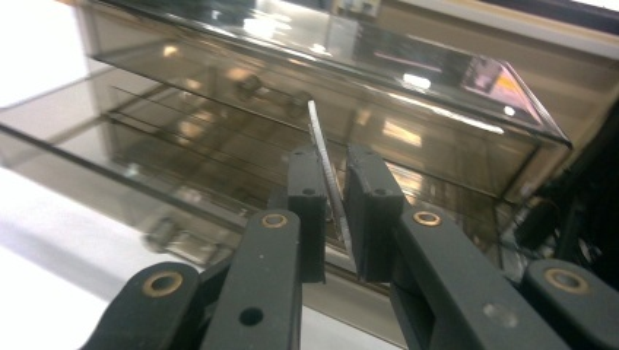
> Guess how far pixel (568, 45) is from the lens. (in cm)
Maybe 109.9 cm.
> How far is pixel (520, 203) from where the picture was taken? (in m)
Roughly 0.136 m.
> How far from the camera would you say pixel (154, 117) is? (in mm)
219 mm from the camera.
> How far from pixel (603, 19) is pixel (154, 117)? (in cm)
About 147.9 cm.
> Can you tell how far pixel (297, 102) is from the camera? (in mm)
Looks like 147 mm.
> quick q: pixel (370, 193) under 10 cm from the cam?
Yes
